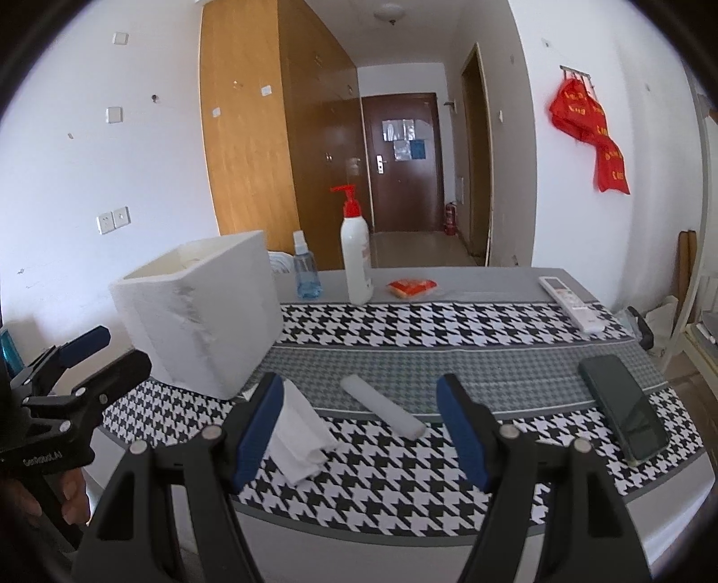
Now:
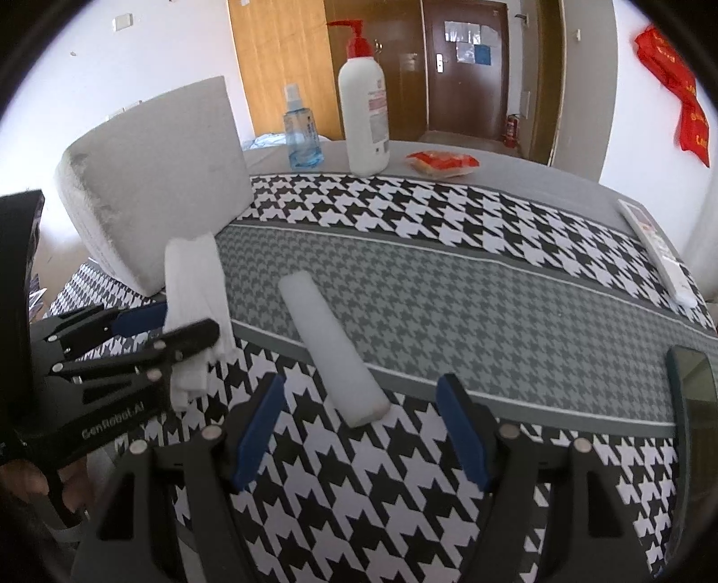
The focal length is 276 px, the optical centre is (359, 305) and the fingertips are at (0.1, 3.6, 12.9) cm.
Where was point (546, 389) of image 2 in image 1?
[499, 404]
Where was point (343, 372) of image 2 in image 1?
[399, 417]
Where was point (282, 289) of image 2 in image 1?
[343, 386]
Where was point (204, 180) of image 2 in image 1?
[259, 312]
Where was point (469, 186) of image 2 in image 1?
[432, 302]
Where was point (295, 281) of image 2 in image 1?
[350, 381]
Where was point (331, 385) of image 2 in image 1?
[394, 426]
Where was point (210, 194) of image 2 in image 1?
[262, 324]
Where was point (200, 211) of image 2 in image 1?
[258, 336]
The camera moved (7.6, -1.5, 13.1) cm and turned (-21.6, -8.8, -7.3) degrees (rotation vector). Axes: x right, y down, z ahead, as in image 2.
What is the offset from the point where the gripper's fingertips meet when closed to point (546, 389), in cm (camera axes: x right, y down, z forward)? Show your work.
In image 1: (499, 404)
Lens distortion: too large to triangulate
Depth by eye: about 11.7 cm
Right of the camera: about 10.0 cm
Down from the camera: about 4.5 cm
Offset = (right, down, depth) - fingertips = (10.0, 4.5, 11.7) - (0.1, 3.6, 12.9) = (9.9, 0.9, -1.2) cm
Would the fingertips close on that exact spot? no
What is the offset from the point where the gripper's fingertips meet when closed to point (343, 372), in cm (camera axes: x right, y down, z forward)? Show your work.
In image 1: (399, 417)
Lens distortion: small
Corrected for the turn = (399, 417) rotated by (21.6, 8.8, 7.3) degrees = (431, 316)
Parallax in x = 431 - 343 = 88 px
Pixels from centre = 431 - 359 = 72 px
Depth = (focal length * move right - pixels from centre * move ahead) / parallax = (276 * 7.6 - 72 * 13.1) / 88 = (2097.6 - 943.2) / 88 = 1154.4 / 88 = 13.1 cm
Right of the camera = (x - centre x) * depth / focal length = (343 - 359) * 13.1 / 276 = -0.8 cm
Down from the camera = (y - centre y) * depth / focal length = (372 - 305) * 13.1 / 276 = 3.2 cm
Offset = (right, down, depth) - fingertips = (-0.8, 3.2, 13.1) - (0.1, 3.6, 12.9) = (-0.9, -0.4, 0.2) cm
Would the fingertips close on that exact spot? yes
